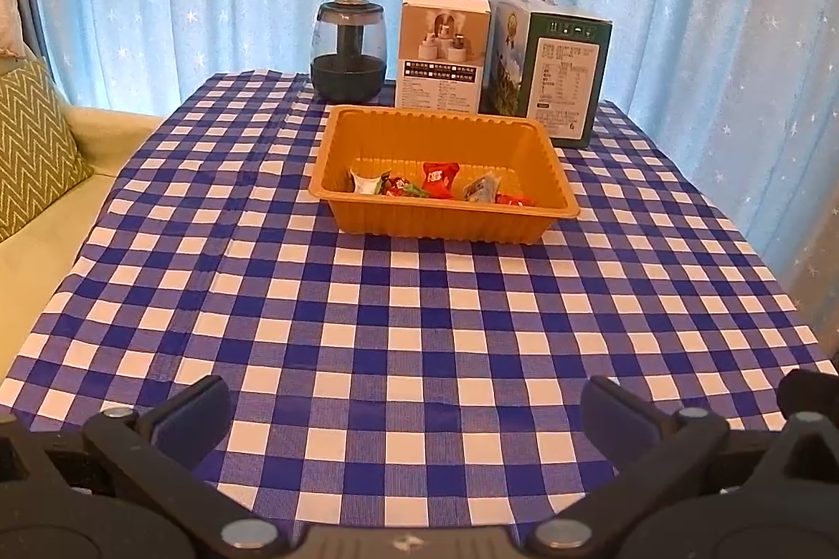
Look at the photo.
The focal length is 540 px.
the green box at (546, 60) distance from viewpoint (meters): 0.70
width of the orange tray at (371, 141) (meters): 0.28
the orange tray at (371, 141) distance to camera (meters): 0.69
